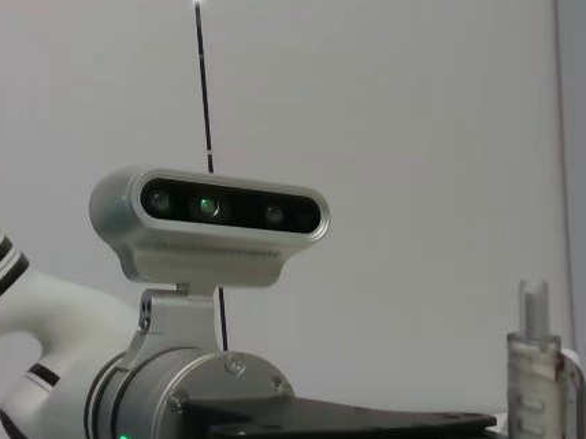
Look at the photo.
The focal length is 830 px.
**Question:** Depth reading at the spot at (248, 141)?
(a) 3.306 m
(b) 1.616 m
(c) 0.790 m
(d) 0.386 m
**Answer:** c

**Question:** How far away does the spot at (468, 300) sit from the point where this was shot?
(a) 0.590 m
(b) 0.832 m
**Answer:** b

**Question:** How far are the spot at (211, 36) and the spot at (519, 2) from each other?
(a) 0.304 m
(b) 1.257 m
(c) 2.558 m
(d) 0.618 m
**Answer:** a

**Question:** Find the depth of the spot at (519, 2).
(a) 0.439 m
(b) 0.816 m
**Answer:** b

**Question:** Distance from camera to the spot at (364, 104): does it exceed 1 m?
(a) No
(b) Yes
**Answer:** a

